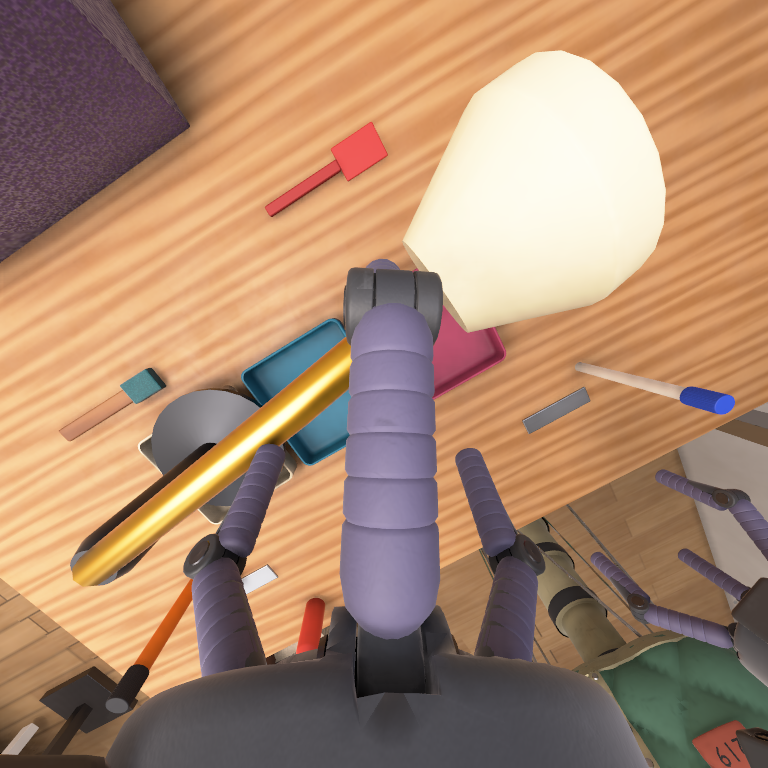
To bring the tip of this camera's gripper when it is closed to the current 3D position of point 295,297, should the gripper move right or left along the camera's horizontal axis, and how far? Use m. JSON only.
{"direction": "left", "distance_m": 0.098}

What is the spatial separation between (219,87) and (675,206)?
1.660 ft

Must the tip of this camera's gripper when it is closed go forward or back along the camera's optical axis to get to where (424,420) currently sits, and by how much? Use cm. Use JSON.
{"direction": "back", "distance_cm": 9.0}

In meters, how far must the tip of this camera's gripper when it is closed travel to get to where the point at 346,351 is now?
0.032

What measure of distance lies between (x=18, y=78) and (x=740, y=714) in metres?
0.973

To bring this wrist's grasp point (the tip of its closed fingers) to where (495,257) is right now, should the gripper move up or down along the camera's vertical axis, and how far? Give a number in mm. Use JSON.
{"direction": "up", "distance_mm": 62}

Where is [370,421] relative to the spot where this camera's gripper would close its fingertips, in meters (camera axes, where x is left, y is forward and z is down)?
(-0.003, -0.091, -0.006)

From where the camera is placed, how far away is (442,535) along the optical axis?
0.424 meters

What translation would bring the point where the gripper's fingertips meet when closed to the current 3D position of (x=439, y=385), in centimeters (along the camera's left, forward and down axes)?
(-7.5, 23.0, -1.0)

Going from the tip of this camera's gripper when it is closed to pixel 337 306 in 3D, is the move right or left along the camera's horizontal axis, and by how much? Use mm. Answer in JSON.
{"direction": "left", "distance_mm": 50}

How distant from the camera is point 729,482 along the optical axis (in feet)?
4.014

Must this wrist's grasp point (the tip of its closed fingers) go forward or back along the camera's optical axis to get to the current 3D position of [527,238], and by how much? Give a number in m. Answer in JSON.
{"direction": "back", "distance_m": 0.025}

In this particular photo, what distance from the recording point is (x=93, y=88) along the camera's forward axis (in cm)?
21.2

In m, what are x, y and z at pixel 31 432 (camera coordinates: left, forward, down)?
(0.438, 0.353, 0.060)

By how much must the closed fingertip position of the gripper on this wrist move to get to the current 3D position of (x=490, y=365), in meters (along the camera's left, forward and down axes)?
(-0.130, 0.203, -0.033)

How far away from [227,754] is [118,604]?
2.050ft

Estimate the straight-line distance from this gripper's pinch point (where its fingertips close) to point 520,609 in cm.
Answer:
8.5

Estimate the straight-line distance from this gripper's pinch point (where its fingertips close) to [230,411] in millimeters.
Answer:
252

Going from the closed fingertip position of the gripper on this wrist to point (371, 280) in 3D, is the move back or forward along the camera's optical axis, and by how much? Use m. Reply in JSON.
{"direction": "back", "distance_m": 0.085}

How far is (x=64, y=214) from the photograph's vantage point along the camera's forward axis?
29.4 centimetres
